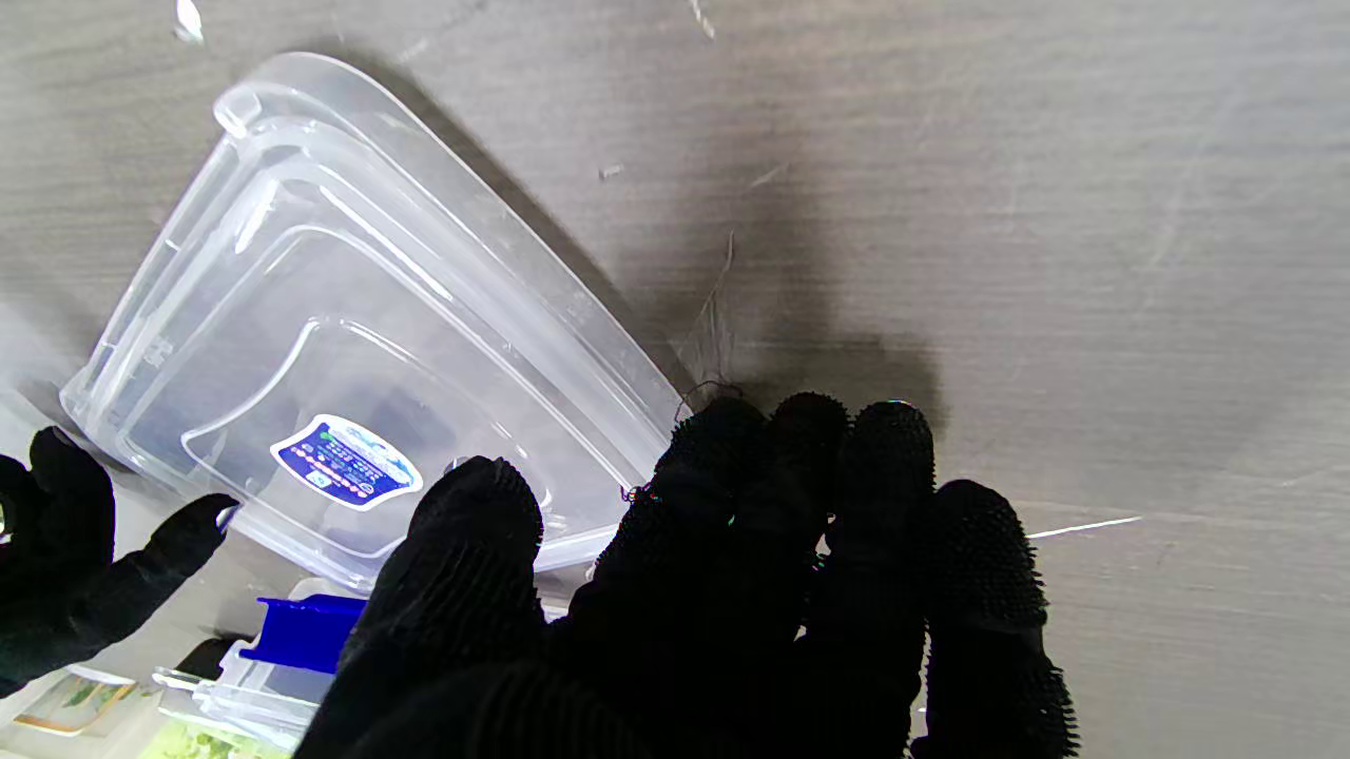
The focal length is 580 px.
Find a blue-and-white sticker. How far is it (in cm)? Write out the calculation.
Location: (334, 454)
Edge pixels: (296, 433), (398, 493)
Apparent size = √((398 - 296)² + (493 - 433)²) = 118 px
Real size ≈ 3.9 cm
Distance = focal length · real size / apparent size = 580 · 3.9 / 118 = 19.2 cm
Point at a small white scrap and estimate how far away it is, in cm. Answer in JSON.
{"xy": [190, 30], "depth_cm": 10.2}
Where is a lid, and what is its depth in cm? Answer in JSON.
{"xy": [359, 338], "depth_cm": 15.3}
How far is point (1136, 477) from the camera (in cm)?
13.0
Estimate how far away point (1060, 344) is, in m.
0.11
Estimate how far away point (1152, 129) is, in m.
0.08
